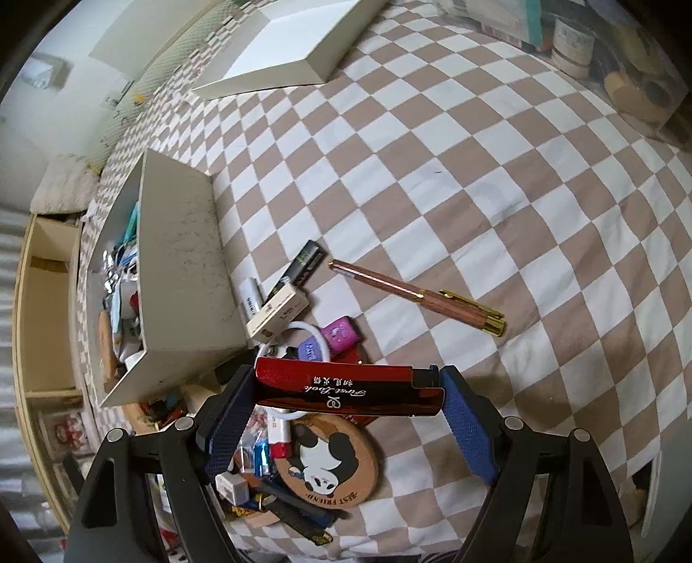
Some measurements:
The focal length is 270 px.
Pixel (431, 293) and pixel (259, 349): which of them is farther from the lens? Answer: pixel (259, 349)
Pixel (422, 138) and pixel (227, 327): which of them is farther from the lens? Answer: pixel (227, 327)
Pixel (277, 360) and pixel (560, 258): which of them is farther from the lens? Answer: pixel (560, 258)
